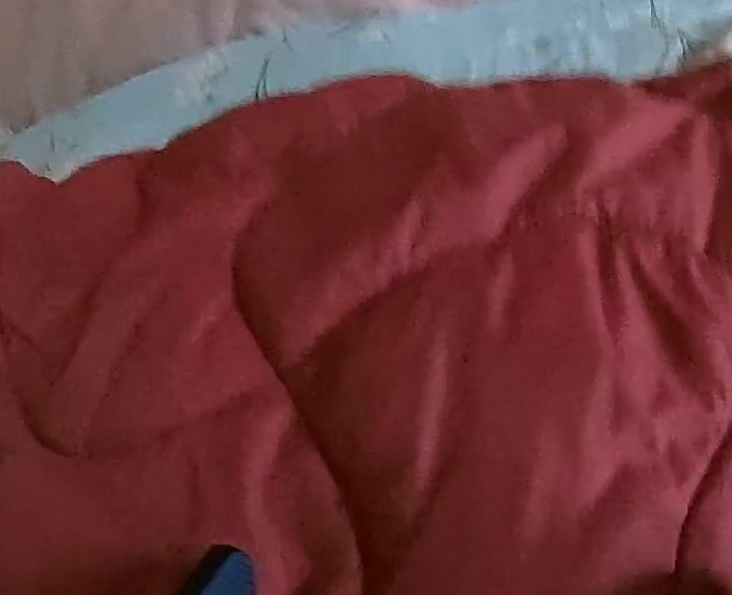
> what is distance of the spot at pixel (420, 19) to the camera
(1) 48.7 cm
(2) 5.7 cm
(3) 23.9 cm
(4) 11.7 cm
(1)
> Depth to the spot at pixel (157, 388), please.
(1) 17.3 cm
(2) 10.0 cm
(1)
> Of the spot at pixel (54, 165) and the spot at pixel (542, 395), which has the smaller depth?
(1) the spot at pixel (54, 165)
(2) the spot at pixel (542, 395)
(2)
> distance from camera to the spot at pixel (612, 107)?
(1) 44.3 cm
(2) 21.0 cm
(2)
> how far is the spot at pixel (202, 13) from the spot at pixel (15, 142) in real life
(1) 29.4 cm
(2) 20.7 cm
(1)
